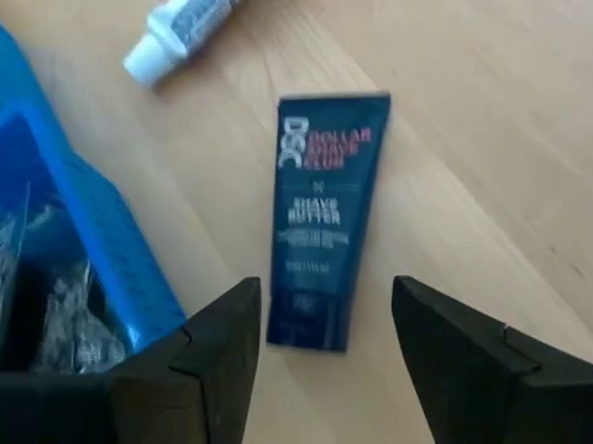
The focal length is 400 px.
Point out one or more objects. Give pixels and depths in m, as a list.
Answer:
- white tube (177,28): 0.167 m
- dark navy tube (325,216): 0.137 m

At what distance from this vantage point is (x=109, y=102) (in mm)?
195

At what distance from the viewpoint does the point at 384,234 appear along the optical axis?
0.494 ft

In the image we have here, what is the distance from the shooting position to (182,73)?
0.187 m

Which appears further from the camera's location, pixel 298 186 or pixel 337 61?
pixel 337 61

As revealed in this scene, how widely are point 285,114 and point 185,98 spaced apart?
0.173 feet

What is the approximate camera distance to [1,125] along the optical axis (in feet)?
0.434

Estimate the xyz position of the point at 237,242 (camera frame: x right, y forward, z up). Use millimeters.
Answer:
(-24, 165, -8)

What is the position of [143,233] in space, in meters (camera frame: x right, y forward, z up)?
(-0.069, 0.177, -0.005)

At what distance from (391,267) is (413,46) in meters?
0.088

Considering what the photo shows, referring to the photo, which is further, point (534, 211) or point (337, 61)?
point (337, 61)

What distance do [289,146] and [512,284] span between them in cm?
9.3

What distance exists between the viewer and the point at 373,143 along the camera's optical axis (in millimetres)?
149

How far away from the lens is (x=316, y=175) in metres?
0.147

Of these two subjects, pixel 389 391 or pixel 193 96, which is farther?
pixel 193 96

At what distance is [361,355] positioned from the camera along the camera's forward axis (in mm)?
145

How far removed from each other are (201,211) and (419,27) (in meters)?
0.117

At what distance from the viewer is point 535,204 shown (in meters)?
0.139
